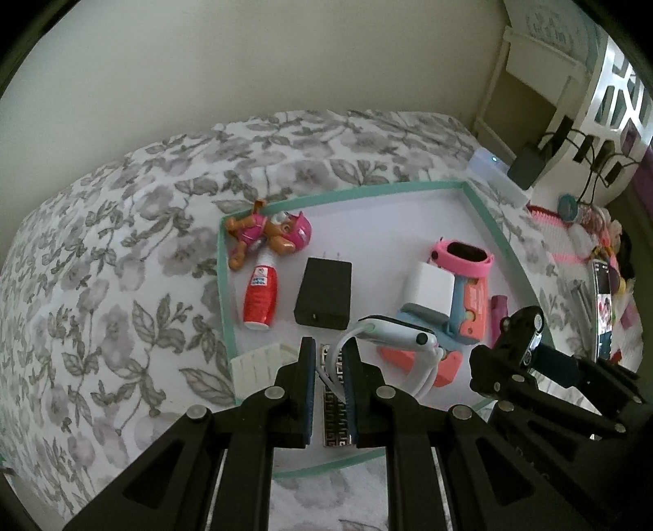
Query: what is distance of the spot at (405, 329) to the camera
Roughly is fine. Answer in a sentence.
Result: From the viewpoint of this photo, the spot at (405, 329) is 11 centimetres away.
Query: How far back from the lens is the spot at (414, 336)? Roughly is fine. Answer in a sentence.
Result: From where the picture was taken, the spot at (414, 336) is about 11 centimetres away.
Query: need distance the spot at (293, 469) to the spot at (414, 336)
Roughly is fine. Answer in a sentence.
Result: The straight-line distance between the spot at (293, 469) and the spot at (414, 336) is 15 centimetres.
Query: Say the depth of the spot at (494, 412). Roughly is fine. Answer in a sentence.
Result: Seen from the camera, the spot at (494, 412) lies at a depth of 6 centimetres.
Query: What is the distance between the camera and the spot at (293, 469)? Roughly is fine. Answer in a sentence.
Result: Along the camera's viewing axis, the spot at (293, 469) is 15 centimetres out.
